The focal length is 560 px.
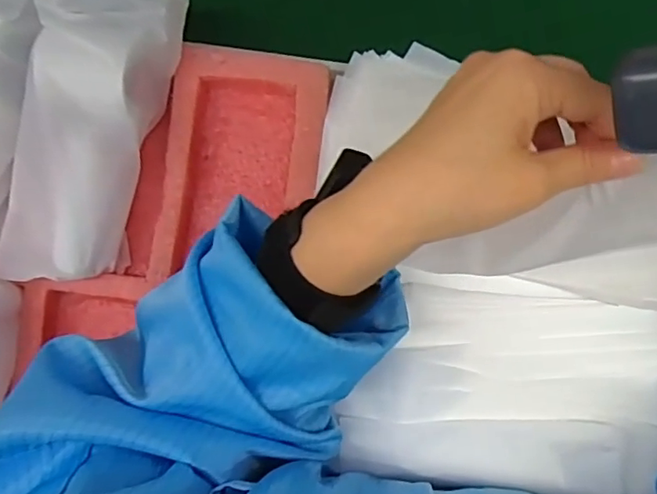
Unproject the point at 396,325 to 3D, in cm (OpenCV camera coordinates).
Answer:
(3.9, 4.4, 30.9)

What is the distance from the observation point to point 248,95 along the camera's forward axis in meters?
0.40

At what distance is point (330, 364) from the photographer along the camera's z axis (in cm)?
26.7

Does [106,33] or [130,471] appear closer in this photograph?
[130,471]

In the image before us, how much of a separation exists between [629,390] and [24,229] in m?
0.38

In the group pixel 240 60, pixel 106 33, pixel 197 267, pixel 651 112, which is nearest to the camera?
pixel 651 112

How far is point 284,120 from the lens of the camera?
0.39m

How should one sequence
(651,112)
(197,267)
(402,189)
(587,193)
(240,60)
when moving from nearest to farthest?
(651,112), (402,189), (587,193), (197,267), (240,60)

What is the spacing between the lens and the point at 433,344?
35.0 cm

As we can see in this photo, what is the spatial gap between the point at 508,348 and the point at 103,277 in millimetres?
269

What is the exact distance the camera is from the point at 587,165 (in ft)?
0.78

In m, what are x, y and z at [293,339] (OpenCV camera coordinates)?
(-0.015, 0.043, 0.259)

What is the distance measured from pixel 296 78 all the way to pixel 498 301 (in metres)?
0.20

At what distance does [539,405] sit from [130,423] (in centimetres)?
23.4

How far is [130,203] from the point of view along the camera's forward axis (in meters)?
0.38

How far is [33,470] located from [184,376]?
3.33 inches

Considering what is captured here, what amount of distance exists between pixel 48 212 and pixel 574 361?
33.4cm

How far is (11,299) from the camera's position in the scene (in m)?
0.38

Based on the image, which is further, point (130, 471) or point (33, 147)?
point (33, 147)

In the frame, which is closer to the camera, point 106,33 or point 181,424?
point 181,424

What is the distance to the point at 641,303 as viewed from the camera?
32.3 cm

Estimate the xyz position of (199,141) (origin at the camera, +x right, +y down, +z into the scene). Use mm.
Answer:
(-87, -72, 398)

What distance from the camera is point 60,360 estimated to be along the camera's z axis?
0.30 meters
